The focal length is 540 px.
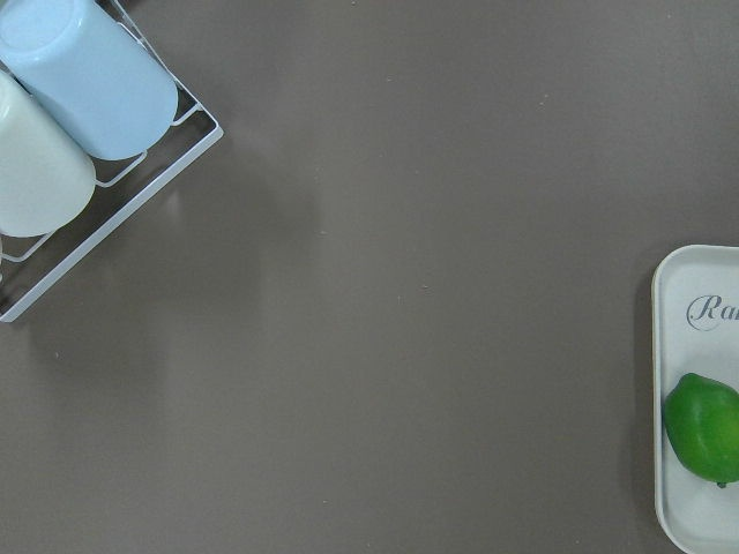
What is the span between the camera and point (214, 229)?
0.42 metres

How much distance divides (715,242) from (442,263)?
0.691 feet

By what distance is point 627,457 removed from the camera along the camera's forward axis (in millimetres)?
388

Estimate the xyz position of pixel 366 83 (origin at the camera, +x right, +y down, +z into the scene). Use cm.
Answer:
(-0.3, -16.2, 44.2)

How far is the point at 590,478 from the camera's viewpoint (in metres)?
0.39

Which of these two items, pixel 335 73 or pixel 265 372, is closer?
pixel 265 372

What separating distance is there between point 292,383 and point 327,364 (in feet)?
0.10

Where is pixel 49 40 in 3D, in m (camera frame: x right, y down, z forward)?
(-0.167, -0.125, 0.278)

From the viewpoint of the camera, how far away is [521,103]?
435 mm

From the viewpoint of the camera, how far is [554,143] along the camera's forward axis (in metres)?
0.43

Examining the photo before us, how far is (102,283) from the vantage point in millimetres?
420

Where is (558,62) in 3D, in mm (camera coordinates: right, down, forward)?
(155, -179, 441)

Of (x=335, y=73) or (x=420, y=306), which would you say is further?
(x=335, y=73)

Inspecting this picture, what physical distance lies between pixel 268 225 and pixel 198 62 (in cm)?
15.5

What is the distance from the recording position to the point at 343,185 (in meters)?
0.43

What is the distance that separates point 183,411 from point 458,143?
0.30 m

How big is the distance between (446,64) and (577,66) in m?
0.11

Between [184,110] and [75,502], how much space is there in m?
0.31

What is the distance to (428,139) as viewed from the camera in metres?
0.43

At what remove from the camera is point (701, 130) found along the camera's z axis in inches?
16.84

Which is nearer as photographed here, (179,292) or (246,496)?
(246,496)
